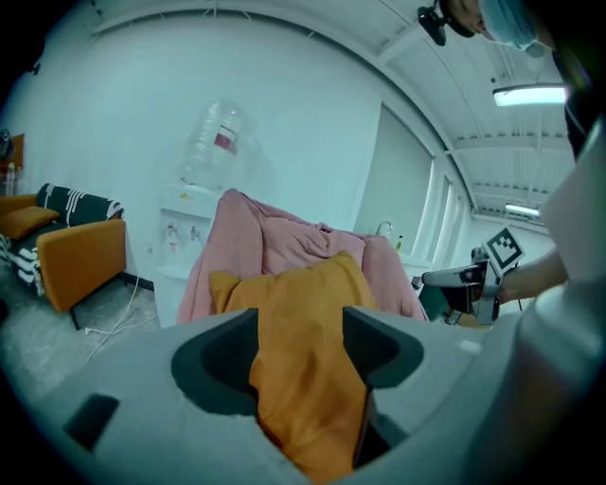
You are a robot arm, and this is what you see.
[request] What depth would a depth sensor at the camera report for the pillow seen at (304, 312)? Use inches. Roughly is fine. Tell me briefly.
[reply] 8 in from the camera.
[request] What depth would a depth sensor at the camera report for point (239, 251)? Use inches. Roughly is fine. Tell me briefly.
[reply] 10 in from the camera.
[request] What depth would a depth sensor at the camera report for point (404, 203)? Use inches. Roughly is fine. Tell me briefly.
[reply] 64 in from the camera.
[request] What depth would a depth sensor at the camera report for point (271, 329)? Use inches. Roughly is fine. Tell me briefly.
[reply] 7 in from the camera.
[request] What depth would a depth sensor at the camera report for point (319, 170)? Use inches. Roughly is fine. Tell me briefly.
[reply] 41 in from the camera.
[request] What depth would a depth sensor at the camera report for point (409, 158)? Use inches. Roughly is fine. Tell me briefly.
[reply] 60 in from the camera.
